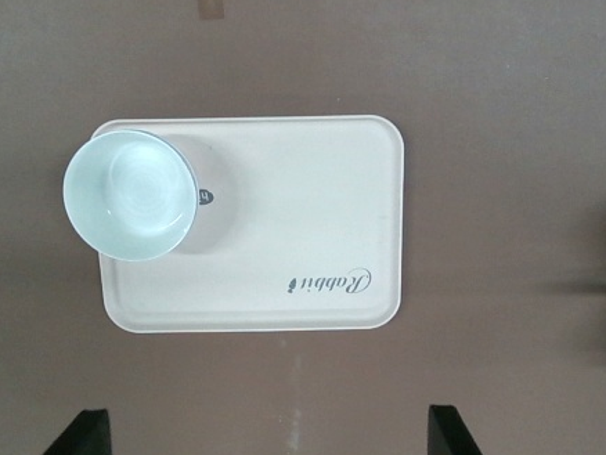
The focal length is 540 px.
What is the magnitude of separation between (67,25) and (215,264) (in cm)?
27.1

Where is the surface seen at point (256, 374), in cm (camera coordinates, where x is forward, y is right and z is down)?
(58.9, -5.0, 16.0)

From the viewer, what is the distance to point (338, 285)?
56.2cm

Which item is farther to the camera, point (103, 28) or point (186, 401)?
point (186, 401)

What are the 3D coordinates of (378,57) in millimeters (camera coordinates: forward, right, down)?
(508, 72, -163)

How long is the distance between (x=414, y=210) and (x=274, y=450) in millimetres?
313

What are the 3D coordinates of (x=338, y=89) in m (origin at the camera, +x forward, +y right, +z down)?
(0.515, 0.034, -0.134)

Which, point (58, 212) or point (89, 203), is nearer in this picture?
point (89, 203)

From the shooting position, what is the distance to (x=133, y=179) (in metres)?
0.516

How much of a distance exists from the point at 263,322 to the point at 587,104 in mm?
394

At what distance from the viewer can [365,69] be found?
1.675 ft

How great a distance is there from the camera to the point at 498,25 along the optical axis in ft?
1.642

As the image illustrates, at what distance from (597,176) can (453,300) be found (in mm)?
192

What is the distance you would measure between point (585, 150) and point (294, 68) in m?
0.302

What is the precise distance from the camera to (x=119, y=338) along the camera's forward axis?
22.75 inches

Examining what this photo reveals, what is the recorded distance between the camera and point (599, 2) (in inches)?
19.50

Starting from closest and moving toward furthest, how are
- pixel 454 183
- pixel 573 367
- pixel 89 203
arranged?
pixel 89 203
pixel 454 183
pixel 573 367

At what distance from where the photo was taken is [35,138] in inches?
20.71

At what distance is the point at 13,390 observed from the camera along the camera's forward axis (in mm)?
593

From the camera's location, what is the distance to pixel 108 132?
0.524 m

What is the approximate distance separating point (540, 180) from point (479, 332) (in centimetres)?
17.3

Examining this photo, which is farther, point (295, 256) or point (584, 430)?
point (584, 430)

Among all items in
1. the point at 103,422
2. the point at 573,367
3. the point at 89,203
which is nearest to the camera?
the point at 103,422
